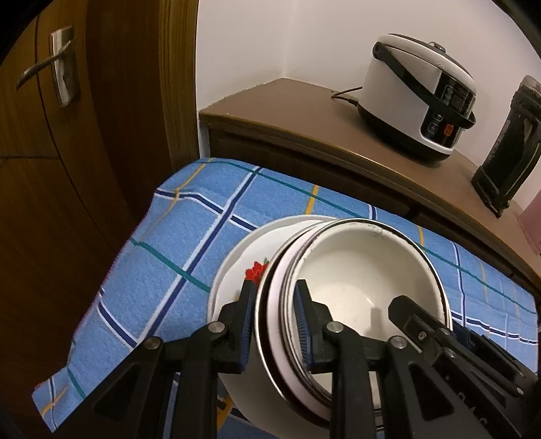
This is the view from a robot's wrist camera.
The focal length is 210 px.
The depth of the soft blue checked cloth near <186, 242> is 8 in.
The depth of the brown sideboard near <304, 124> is 12 in.
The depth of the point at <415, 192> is 10 in.
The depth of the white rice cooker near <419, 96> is 8 in.
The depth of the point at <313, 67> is 20 in.
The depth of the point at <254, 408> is 3 in.
